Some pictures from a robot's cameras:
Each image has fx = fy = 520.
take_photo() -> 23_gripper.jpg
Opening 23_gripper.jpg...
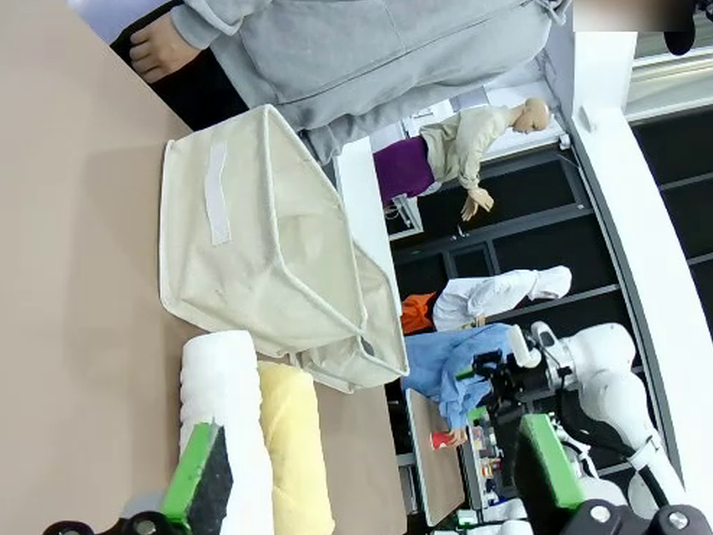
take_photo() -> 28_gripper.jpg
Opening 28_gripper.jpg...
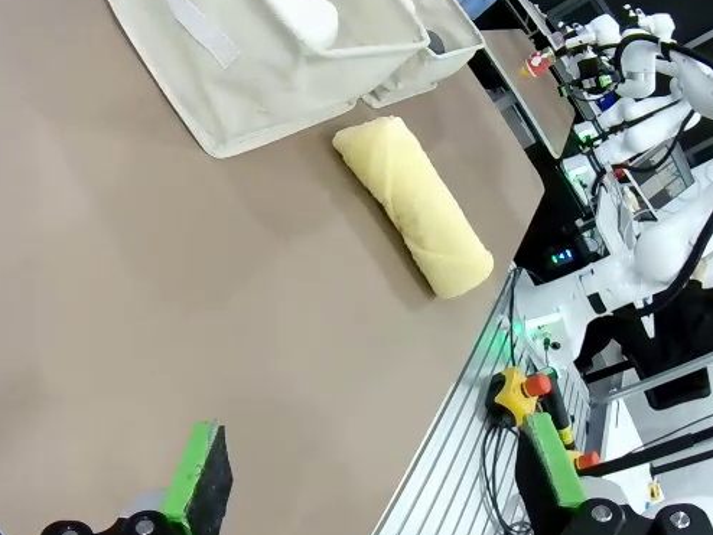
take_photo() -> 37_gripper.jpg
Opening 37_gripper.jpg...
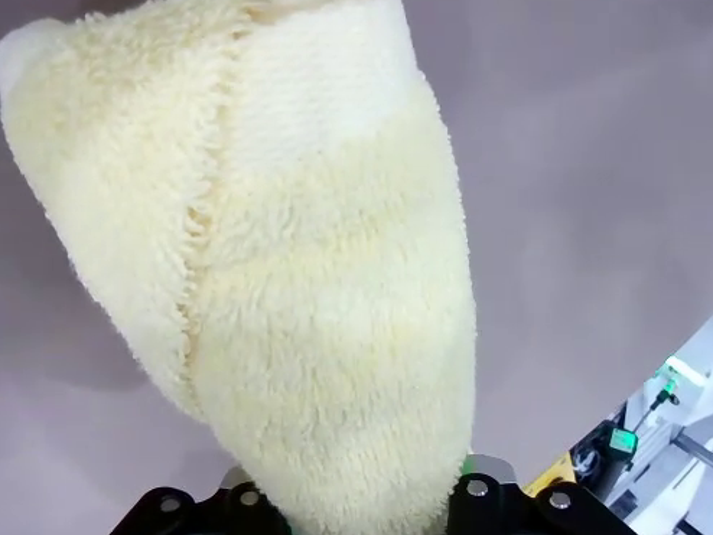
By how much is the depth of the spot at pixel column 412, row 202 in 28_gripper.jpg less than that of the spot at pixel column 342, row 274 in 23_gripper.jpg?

8.3 in

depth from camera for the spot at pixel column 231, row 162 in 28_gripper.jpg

17.8 in

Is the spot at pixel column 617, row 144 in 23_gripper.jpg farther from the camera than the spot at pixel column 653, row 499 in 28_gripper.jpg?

Yes

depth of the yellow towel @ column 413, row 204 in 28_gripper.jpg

21.8 in

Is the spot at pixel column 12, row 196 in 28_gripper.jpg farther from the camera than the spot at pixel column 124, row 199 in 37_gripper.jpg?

Yes

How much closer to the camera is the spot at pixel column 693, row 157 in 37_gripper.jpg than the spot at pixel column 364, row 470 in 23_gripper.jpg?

27.8 in

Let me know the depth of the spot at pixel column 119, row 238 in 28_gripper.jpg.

13.4 in

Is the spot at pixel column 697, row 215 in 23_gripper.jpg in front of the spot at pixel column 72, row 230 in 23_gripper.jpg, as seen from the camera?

No

